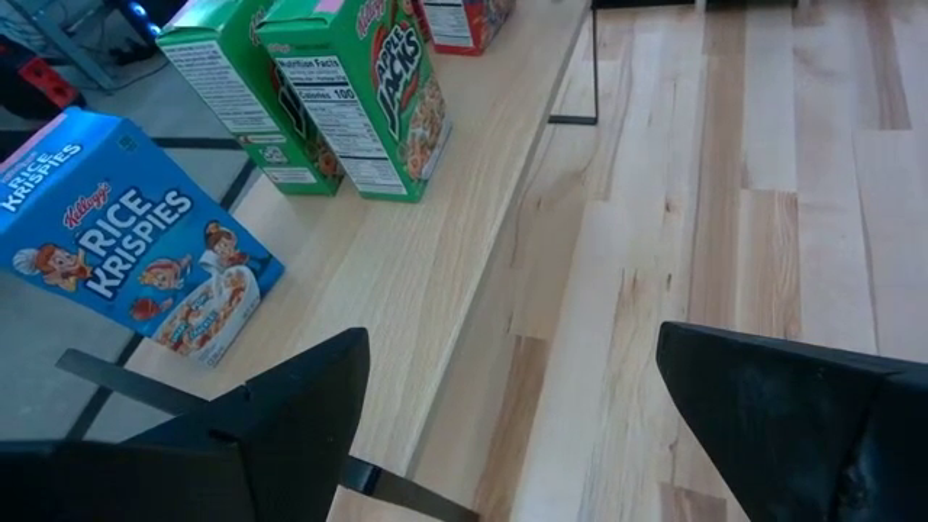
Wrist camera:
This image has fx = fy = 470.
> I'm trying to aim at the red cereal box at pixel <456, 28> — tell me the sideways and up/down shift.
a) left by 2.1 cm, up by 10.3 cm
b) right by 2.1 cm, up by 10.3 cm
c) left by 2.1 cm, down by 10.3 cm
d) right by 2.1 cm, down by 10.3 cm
a
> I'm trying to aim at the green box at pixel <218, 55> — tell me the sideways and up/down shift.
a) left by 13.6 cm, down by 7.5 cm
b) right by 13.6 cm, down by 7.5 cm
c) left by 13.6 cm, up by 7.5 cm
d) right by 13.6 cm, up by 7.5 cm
c
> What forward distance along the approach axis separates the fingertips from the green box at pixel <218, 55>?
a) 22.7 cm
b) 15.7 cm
b
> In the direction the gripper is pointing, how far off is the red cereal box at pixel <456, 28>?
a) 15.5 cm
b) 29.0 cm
b
